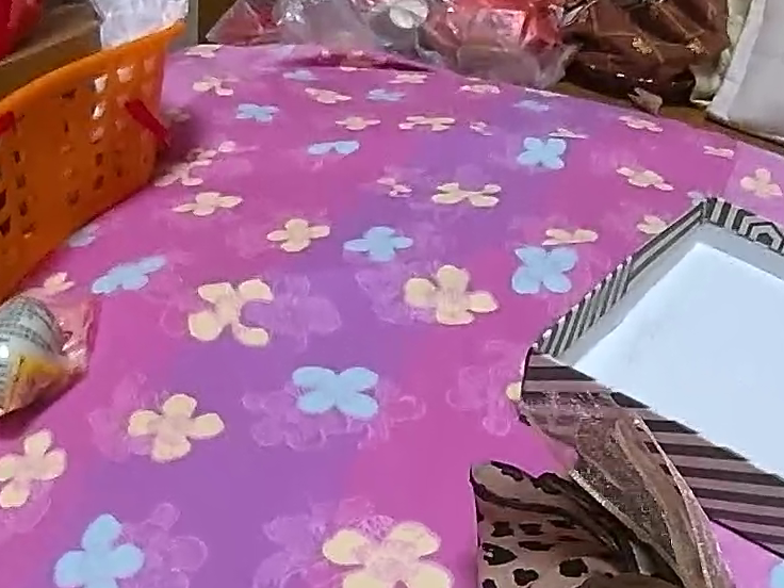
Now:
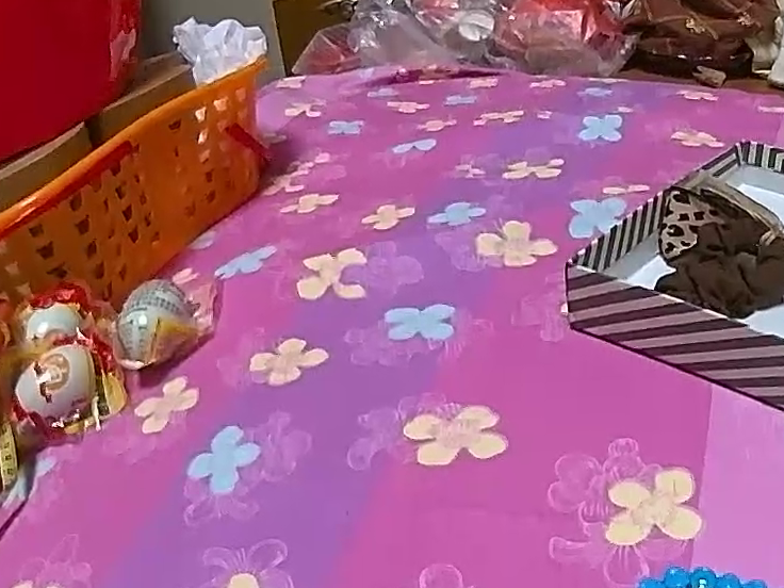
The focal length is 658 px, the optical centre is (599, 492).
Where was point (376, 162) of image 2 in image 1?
[288, 161]
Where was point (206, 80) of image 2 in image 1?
[113, 42]
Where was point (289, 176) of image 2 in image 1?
[187, 165]
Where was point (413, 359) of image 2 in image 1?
[329, 444]
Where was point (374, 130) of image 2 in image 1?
[288, 120]
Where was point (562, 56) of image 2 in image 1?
[497, 59]
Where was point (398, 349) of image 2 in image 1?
[310, 427]
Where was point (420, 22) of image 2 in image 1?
[350, 1]
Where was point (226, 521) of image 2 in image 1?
out of view
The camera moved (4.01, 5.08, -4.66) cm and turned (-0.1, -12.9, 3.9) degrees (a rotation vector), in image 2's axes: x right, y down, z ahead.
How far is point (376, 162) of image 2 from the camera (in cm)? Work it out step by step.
Same point in image 1: (288, 161)
Lens distortion: too large to triangulate
Depth by eye ~ 48.3 cm
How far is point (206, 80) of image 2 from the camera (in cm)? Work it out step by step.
Same point in image 1: (113, 42)
Lens distortion: too large to triangulate
Depth by eye ~ 36.0 cm
